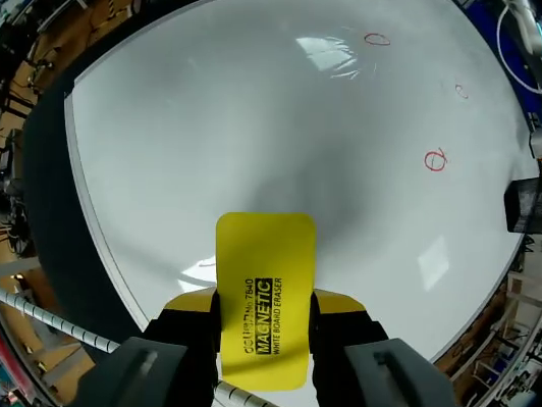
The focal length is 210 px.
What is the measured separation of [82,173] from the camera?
16.1 cm

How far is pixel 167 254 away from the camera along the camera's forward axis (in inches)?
6.51

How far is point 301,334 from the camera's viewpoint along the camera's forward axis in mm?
88

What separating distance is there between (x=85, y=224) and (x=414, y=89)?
15.41 inches

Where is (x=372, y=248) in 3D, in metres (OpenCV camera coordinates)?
(0.091, 0.040, 0.174)

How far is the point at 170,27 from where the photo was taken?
0.169 meters

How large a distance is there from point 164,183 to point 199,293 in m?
0.112

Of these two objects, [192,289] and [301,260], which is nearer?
[301,260]

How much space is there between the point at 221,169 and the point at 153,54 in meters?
0.162

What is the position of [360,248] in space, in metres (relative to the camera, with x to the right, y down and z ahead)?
(0.078, 0.039, 0.173)

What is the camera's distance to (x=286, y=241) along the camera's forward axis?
94 mm

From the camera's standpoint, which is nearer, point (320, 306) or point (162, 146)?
point (320, 306)

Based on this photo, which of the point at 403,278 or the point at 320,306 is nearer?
the point at 320,306

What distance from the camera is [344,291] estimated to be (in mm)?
172

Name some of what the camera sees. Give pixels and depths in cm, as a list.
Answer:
- eraser [265,255]: 9.1 cm

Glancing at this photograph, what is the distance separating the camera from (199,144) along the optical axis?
168 mm

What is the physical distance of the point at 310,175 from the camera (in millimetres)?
172

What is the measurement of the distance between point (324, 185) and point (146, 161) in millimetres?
157
